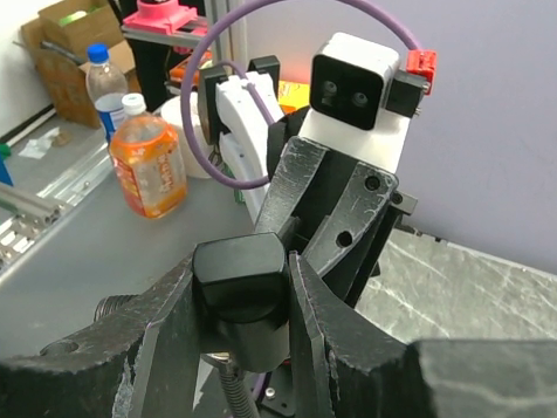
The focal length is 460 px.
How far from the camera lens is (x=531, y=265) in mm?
719

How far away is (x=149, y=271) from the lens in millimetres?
682

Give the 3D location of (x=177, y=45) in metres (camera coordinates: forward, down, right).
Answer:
(1.258, -0.452, -0.281)

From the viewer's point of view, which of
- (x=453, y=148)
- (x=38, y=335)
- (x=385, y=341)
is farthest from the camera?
(x=453, y=148)

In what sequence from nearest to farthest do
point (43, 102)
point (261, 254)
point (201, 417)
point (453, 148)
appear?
1. point (261, 254)
2. point (201, 417)
3. point (453, 148)
4. point (43, 102)

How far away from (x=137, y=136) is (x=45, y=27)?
191.7cm

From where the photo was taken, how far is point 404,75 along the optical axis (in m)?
0.244

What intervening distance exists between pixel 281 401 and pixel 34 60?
2.357m

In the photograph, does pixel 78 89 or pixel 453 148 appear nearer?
pixel 453 148

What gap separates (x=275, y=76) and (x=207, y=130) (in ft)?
0.348

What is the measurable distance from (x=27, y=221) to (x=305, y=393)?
79.7 centimetres

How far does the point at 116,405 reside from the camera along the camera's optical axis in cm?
6.3

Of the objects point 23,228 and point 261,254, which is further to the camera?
point 23,228

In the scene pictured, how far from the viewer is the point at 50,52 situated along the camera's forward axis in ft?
7.102

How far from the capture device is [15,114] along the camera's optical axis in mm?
2324

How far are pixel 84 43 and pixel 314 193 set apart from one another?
227.2 cm

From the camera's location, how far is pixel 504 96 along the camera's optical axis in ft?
1.923

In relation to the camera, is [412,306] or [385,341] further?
[412,306]

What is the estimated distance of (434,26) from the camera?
1.889ft

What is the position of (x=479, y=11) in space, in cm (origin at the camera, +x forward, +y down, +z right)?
(54.4, -23.2, 23.5)

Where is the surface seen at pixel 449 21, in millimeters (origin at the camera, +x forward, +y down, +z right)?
(565, -229, 209)

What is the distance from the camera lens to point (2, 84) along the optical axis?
2.205m

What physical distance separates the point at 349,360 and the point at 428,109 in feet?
2.061
